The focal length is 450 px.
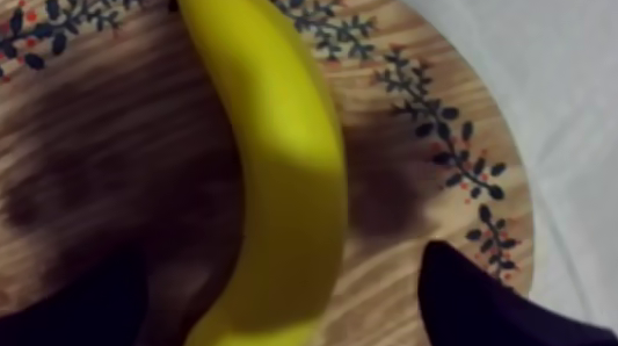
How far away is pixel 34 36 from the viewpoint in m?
0.119

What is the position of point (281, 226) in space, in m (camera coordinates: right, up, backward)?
(-0.008, -0.015, -0.125)

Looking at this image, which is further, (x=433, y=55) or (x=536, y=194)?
(x=536, y=194)

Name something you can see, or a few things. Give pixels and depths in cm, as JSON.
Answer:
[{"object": "banana", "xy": [286, 159], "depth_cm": 11.9}]

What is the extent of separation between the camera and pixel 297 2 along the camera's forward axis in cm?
13.5

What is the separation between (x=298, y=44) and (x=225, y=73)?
0.022 meters

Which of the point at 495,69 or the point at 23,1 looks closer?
the point at 23,1

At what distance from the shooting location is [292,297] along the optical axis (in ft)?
0.434

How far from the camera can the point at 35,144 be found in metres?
0.132

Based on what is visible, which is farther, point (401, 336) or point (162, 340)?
point (401, 336)

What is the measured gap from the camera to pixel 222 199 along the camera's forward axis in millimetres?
154

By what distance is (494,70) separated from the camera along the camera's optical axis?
0.551 feet

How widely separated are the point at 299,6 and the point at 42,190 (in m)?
0.108

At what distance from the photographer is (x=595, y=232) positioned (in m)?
0.210

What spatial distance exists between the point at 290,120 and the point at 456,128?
0.239 feet

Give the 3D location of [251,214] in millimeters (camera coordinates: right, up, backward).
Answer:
(-17, -12, -131)

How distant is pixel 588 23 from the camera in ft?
0.569

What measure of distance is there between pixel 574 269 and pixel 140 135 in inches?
8.83
